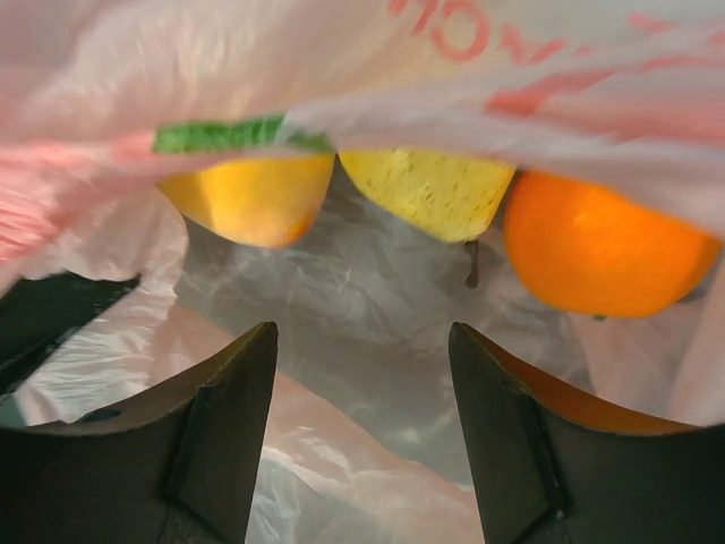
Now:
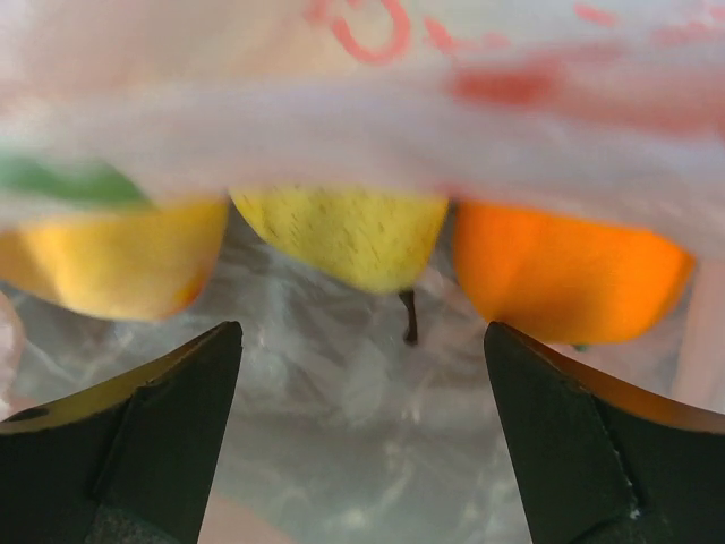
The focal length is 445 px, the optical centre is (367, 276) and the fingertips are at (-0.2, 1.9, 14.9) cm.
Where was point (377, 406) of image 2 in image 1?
[438, 343]
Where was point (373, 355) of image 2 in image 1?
[439, 298]
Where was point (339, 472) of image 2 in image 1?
[401, 394]
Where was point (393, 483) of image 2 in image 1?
[446, 411]
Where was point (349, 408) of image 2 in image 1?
[415, 342]
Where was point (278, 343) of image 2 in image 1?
[360, 281]
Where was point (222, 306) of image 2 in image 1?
[319, 245]
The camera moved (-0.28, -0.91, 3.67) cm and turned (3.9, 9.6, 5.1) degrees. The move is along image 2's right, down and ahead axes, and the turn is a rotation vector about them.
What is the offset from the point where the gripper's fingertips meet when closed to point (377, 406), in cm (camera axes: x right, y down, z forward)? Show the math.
Same point in image 1: (438, 343)
Lens distortion: small
Corrected for the turn = (438, 343) rotated by (-3.9, -9.6, -5.1) degrees = (370, 370)
Shift in y = 370 - 406 = -36 px
Pixels from centre = 370 - 276 = 94 px
Depth = (focal length * move down - pixels from centre * move ahead) / shift = (445 * (-0.91) - 94 * 3.67) / (-36) = (-404.95 - 344.98) / (-36) = -749.93 / (-36) = 20.8 cm
Right of the camera = (x - centre x) * depth / focal length = (377 - 367) * 20.8 / 445 = 0.5 cm
Down from the camera = (y - centre y) * depth / focal length = (406 - 276) * 20.8 / 445 = 6.1 cm
From the fingertips = (right, down, depth) - fingertips = (0.5, 6.1, 20.8) - (-0.2, 1.9, 14.9) = (0.7, 4.2, 5.9) cm
Is that point where the fingertips would close? no
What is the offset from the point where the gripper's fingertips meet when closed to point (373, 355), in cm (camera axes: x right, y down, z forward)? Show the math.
Same point in image 1: (439, 298)
Lens distortion: small
Corrected for the turn = (439, 298) rotated by (-3.9, -9.6, -5.1) degrees = (367, 325)
Shift in y = 325 - 355 = -30 px
Pixels from centre = 325 - 276 = 49 px
Depth = (focal length * move down - pixels from centre * move ahead) / shift = (445 * (-0.91) - 49 * 3.67) / (-30) = (-404.95 - 179.83) / (-30) = -584.78 / (-30) = 19.5 cm
Right of the camera = (x - centre x) * depth / focal length = (373 - 367) * 19.5 / 445 = 0.3 cm
Down from the camera = (y - centre y) * depth / focal length = (355 - 276) * 19.5 / 445 = 3.5 cm
From the fingertips = (right, down, depth) - fingertips = (0.3, 3.5, 19.5) - (-0.2, 1.9, 14.9) = (0.5, 1.6, 4.6) cm
Is that point where the fingertips would close? no
